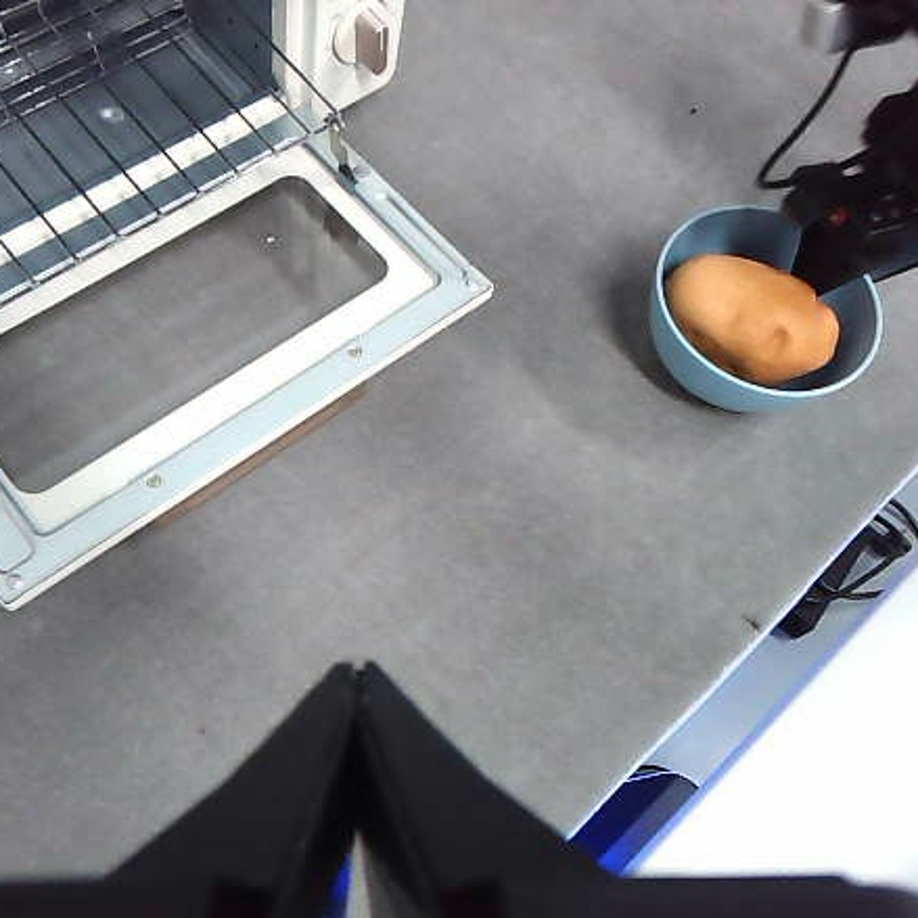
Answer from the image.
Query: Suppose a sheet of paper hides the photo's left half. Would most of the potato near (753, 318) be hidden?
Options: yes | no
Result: no
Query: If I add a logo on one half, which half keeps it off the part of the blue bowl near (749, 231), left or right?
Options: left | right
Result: left
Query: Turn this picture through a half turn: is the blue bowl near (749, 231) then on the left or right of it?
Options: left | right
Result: left
